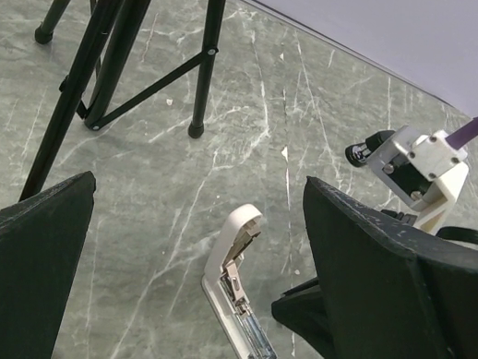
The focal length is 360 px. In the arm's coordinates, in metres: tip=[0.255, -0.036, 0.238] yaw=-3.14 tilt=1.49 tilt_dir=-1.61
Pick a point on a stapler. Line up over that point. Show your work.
Stapler: at (236, 290)
Spot straight below the gripper: (90, 288)
Error right in the picture ≈ 0.130 m
Error up in the picture ≈ 0.007 m
Picture right, in the arm's axes = (cos(yaw), sin(yaw)) = (cos(-3.14), sin(-3.14)) = (-1.000, -0.002)
Picture up, in the arm's axes = (-sin(yaw), cos(yaw)) = (0.002, -1.000)
Move = error right * picture right + error up * picture up = 0.130 * (-1.000, -0.002) + 0.007 * (0.002, -1.000) = (-0.130, -0.007) m
Target = tip + move = (0.255, -0.036) + (-0.130, -0.007) = (0.125, -0.043) m
Length of the move = sqrt((-0.130)^2 + (-0.007)^2) = 0.130 m
Already lined up (within 0.02 m)? 0.130 >= 0.02, so no
